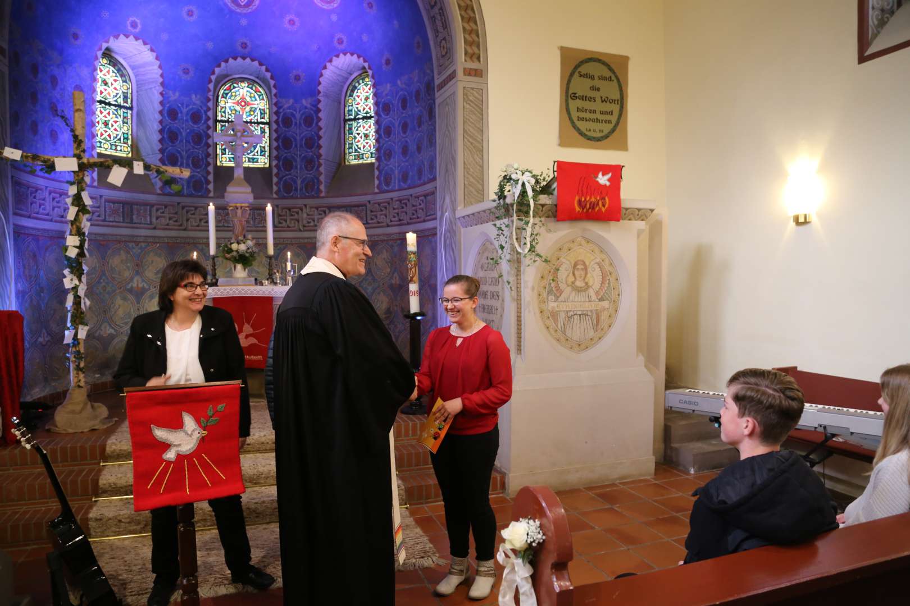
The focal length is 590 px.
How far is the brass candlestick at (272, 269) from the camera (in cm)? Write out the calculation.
Opposite edges: (272, 253), (272, 284)
True span: about 34.1 cm
Span in pixels = 284 - 253 = 31 px
Depth = focal length * true span / span in pixels = 590 * 34.1 / 31 = 649.0 cm
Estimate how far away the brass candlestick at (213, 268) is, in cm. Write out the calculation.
Opposite edges: (214, 254), (213, 286)
True span: about 34.2 cm
Span in pixels = sqrt((214 - 213)^2 + (286 - 254)^2) = 32 px
Depth = focal length * true span / span in pixels = 590 * 34.2 / 32 = 630.6 cm
